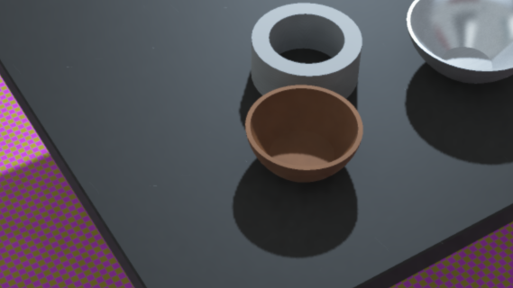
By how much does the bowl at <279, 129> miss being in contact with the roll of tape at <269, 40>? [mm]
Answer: about 10 mm
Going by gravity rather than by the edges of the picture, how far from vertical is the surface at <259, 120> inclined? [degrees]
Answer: about 21°
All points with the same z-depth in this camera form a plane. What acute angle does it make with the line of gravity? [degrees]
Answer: about 47°
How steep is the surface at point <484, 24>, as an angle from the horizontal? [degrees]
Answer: about 47°
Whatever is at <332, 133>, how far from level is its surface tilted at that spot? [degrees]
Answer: about 53°
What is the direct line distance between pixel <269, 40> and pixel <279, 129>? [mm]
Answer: about 94 mm
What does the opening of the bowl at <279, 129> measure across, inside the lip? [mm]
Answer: about 99 mm
